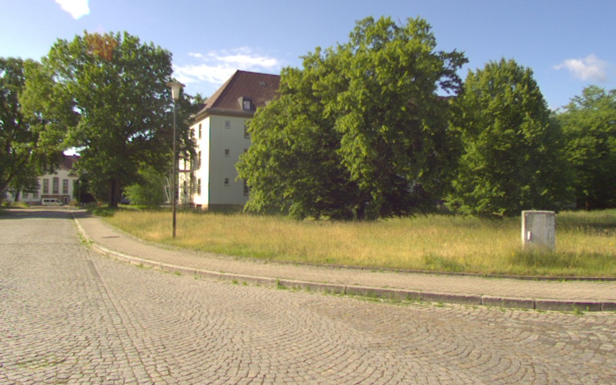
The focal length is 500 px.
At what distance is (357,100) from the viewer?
24.1 metres

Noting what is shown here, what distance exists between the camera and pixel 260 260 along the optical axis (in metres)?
12.2

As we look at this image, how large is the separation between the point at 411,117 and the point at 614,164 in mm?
47766

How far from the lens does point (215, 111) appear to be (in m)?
61.0

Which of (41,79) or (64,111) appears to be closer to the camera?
(41,79)

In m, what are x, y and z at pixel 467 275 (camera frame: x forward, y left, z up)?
(9.81, -3.09, -1.57)

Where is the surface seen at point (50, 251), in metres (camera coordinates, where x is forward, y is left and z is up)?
(16.30, 8.50, -1.88)

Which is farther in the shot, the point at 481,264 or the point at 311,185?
the point at 311,185

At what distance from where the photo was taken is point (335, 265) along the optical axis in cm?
1103

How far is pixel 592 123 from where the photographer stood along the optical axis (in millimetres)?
65787

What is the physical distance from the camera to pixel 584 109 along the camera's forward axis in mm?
72548

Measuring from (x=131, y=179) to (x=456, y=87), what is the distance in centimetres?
3425

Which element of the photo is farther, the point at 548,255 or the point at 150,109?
the point at 150,109

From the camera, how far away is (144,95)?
49.7 meters

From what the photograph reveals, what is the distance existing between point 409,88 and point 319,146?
659 cm

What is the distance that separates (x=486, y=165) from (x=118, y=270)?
30369 mm

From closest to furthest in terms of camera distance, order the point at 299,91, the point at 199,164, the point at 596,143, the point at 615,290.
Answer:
the point at 615,290, the point at 299,91, the point at 596,143, the point at 199,164

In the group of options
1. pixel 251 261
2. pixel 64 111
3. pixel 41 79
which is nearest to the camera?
pixel 251 261

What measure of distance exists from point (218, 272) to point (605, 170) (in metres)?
61.4

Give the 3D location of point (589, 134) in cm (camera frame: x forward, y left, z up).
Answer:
(6671, -3692, 744)

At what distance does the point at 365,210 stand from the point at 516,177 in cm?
1586

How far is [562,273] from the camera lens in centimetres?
953

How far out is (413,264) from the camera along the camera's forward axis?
1053 centimetres
